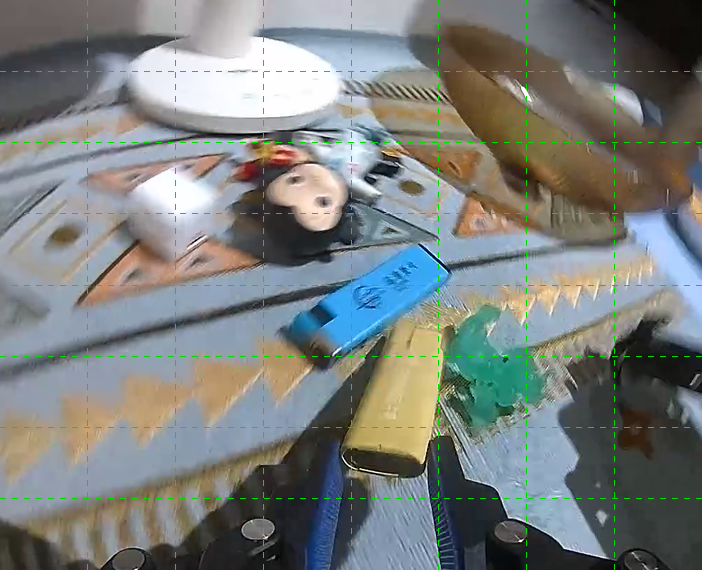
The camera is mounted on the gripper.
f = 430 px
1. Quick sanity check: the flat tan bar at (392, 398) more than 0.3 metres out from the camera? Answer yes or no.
No.
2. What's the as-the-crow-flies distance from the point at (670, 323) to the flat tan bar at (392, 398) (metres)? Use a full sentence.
The actual distance between the point at (670, 323) and the flat tan bar at (392, 398) is close to 0.277 metres.
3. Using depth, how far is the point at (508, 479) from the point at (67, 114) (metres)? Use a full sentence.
The distance separating the point at (508, 479) and the point at (67, 114) is roughly 0.331 metres.
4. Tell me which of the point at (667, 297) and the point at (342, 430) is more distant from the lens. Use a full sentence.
Out of the point at (667, 297) and the point at (342, 430), the one further from the camera is the point at (667, 297).
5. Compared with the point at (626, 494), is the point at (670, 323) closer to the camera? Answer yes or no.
No.
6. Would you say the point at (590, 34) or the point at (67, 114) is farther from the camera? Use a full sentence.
Comparing the point at (67, 114) and the point at (590, 34), the more distant object is the point at (590, 34).
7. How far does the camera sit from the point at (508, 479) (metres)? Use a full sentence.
The depth at the point at (508, 479) is 0.153 metres.
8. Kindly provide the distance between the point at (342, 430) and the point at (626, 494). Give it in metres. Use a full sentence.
The real-world distance between the point at (342, 430) and the point at (626, 494) is approximately 0.146 metres.
